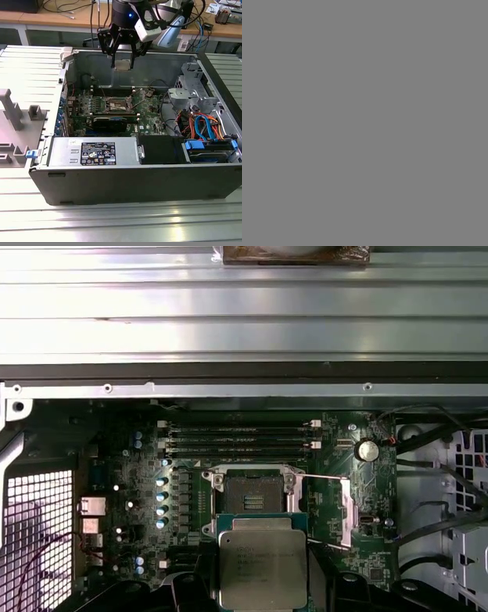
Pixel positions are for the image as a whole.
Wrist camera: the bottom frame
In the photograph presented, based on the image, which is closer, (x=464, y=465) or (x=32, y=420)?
(x=32, y=420)

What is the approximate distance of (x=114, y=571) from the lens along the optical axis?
0.994ft

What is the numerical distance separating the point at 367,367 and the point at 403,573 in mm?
245

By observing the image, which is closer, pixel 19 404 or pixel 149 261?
pixel 19 404

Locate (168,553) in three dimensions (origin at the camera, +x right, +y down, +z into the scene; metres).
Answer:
(-0.074, 0.122, 0.299)

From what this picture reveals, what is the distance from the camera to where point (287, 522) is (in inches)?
6.19

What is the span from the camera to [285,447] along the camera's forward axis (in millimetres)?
308

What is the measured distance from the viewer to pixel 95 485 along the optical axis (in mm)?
303

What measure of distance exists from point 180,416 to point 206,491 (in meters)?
0.081

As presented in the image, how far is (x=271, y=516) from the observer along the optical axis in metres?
0.163

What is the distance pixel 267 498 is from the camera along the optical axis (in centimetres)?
30.5

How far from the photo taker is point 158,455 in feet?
0.987

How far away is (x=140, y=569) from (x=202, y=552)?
197mm

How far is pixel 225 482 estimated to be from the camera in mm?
307

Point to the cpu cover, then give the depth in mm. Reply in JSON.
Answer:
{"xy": [346, 513], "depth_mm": 256}

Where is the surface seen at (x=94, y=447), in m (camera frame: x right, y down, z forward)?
(-0.141, 0.017, 0.289)

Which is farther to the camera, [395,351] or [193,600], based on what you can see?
[395,351]

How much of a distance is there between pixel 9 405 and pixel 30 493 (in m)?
0.086
